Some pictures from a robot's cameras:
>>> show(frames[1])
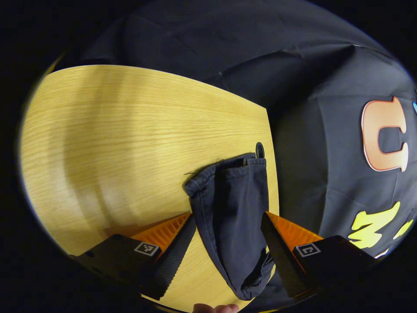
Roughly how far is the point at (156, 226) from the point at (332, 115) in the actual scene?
They're about 19.3 in apart.
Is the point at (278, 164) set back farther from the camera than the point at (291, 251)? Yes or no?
yes
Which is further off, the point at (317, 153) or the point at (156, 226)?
The point at (317, 153) is further.
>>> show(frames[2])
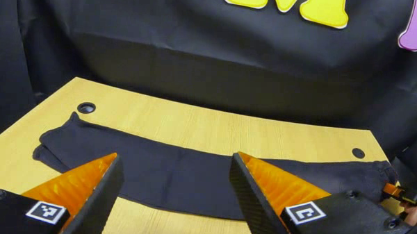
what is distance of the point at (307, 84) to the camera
Approximately 23.5 in.
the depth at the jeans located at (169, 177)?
I'd estimate 18.1 in.
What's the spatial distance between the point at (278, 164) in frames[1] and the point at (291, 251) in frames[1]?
They're about 16.1 in apart.
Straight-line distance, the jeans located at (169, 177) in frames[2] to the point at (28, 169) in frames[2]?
The distance is about 12.5 in.
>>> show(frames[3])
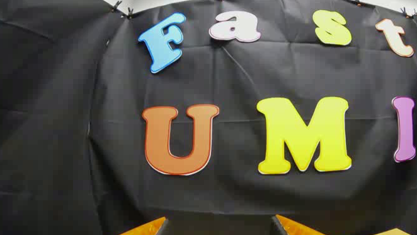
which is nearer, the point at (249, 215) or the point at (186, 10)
The point at (249, 215) is the nearer one.
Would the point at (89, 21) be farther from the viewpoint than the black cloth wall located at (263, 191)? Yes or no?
yes
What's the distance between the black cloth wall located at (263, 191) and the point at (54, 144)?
Around 33.6 in.
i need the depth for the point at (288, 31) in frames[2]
The camera is 19.9 in from the point at (288, 31) in frames[2].
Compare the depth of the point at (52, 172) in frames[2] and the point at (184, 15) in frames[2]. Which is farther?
The point at (184, 15) in frames[2] is the farther one.
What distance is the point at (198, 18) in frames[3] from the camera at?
I'd estimate 37.3 in.
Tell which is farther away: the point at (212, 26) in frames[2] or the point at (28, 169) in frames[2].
My answer is the point at (212, 26) in frames[2].
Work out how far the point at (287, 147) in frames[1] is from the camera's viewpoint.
15.3 in from the camera.
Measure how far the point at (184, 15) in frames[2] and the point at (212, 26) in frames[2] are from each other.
It comes to 3.2 in.
